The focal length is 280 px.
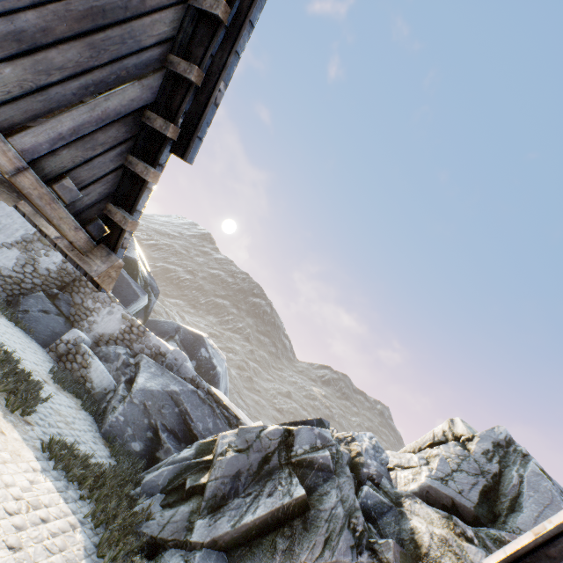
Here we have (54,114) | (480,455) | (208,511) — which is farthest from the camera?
(480,455)

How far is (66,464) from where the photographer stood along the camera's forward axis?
19.2 ft

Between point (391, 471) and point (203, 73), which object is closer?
point (203, 73)

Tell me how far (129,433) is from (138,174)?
30.4 feet

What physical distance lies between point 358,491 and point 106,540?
5.17 m

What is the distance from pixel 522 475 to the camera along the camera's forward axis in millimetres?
6254

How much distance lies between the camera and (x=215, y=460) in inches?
272

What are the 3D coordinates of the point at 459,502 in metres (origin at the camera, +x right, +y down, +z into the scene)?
(3.69, 4.58, 5.83)

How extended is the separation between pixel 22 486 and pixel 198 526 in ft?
10.3

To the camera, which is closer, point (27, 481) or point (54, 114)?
point (54, 114)

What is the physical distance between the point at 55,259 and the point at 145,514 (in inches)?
408

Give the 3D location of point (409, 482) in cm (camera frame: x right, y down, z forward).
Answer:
(299, 470, 659)

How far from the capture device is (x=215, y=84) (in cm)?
198

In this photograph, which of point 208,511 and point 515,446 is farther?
point 515,446

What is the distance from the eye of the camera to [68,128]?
1746 millimetres

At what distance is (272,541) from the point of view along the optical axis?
554 centimetres

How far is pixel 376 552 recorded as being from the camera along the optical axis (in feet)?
17.1

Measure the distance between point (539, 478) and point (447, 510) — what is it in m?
2.22

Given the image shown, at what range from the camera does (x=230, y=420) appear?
10664 mm

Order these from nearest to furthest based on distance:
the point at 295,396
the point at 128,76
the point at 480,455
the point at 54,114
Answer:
the point at 54,114, the point at 128,76, the point at 480,455, the point at 295,396

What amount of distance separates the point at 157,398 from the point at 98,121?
970cm

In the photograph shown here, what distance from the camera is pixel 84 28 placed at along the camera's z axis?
5.19 feet

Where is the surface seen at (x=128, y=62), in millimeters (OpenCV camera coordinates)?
(-997, -1428, 1839)
